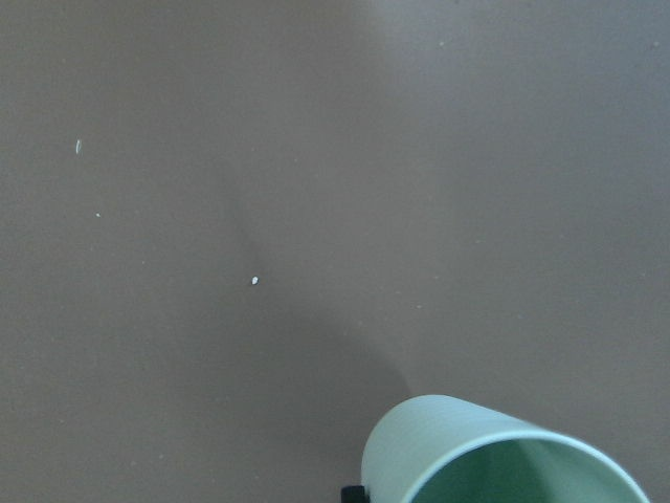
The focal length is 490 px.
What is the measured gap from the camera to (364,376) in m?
0.25

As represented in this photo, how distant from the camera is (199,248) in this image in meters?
0.26

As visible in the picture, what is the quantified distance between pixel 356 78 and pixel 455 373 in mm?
166

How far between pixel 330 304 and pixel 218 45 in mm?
154

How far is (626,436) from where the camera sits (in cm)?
24.9

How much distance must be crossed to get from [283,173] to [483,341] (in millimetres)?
137

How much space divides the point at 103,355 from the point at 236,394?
7.2 cm

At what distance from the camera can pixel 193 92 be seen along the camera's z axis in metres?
0.26

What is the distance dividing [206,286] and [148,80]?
4.61 inches

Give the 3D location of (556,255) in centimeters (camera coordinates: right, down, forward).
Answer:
(11.6, 0.0, 25.6)

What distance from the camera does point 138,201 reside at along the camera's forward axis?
0.852 ft

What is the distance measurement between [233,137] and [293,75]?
0.05m

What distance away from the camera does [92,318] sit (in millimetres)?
255

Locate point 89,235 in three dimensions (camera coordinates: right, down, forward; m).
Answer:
(-0.130, -0.010, 0.258)

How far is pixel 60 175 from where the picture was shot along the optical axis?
0.26 m

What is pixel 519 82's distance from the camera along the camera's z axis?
26.4cm

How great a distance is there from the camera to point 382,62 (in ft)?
0.87

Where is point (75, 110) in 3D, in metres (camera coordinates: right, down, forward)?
(-0.141, -0.078, 0.264)
